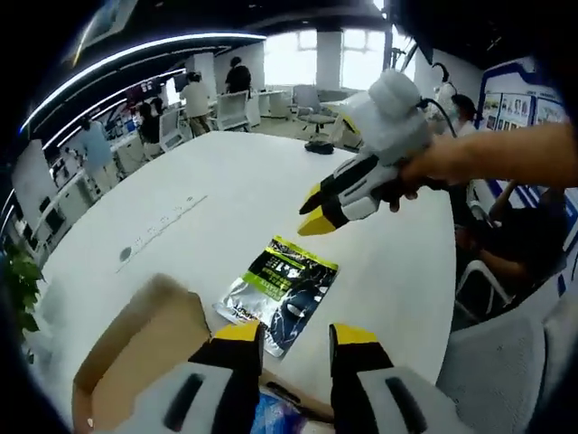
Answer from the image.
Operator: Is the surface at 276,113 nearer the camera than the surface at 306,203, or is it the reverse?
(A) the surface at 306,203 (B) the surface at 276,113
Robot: A
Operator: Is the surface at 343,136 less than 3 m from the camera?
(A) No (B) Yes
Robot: B
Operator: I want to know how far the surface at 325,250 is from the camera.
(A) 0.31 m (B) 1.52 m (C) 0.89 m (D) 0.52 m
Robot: A
